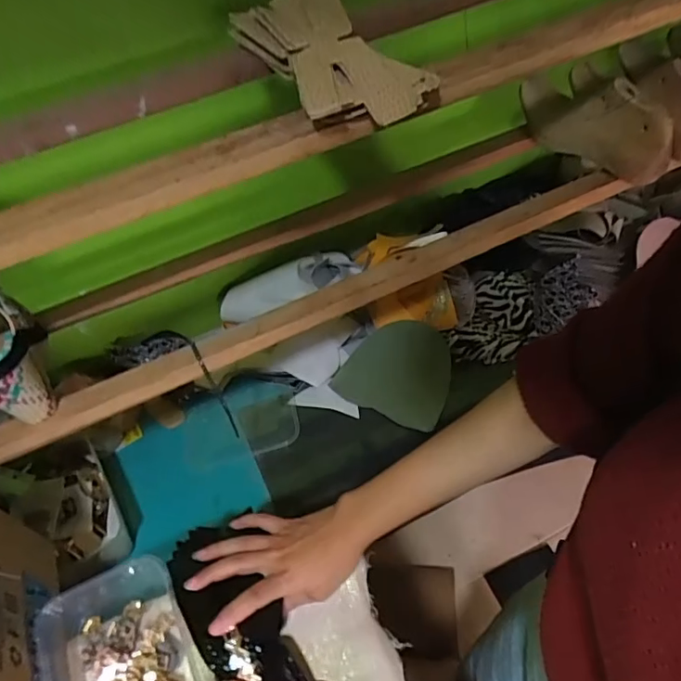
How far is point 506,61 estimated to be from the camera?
46.8cm

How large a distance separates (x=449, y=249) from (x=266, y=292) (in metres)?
0.344

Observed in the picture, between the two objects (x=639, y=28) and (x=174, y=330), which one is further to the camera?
(x=174, y=330)

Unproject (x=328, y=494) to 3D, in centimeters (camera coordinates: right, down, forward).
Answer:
(-2.4, 34.5, 113.9)

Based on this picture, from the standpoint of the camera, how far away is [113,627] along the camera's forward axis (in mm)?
468

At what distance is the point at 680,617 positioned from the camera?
0.592 ft

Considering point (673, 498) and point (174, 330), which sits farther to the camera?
point (174, 330)

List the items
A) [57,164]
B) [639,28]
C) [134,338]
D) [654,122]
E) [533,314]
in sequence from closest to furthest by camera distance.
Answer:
[639,28], [654,122], [57,164], [533,314], [134,338]

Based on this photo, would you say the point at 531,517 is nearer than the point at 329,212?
No

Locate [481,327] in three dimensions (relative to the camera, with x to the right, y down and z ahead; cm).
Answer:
(22.2, -1.8, 80.1)

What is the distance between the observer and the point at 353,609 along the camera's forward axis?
481 mm

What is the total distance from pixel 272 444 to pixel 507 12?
682mm

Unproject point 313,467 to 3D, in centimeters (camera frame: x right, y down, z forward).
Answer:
(-5.8, 27.9, 112.1)

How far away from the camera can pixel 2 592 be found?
1.392 feet

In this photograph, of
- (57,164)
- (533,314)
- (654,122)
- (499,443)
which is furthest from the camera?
(533,314)

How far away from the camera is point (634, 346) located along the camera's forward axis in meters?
0.293

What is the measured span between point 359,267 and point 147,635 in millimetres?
658

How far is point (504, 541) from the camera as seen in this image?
1159 millimetres

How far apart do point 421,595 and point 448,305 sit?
63.4 cm

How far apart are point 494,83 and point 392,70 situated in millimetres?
116

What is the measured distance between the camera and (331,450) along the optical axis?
3.669ft

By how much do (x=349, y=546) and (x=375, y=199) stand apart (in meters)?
0.459

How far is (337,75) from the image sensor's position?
1.442 feet
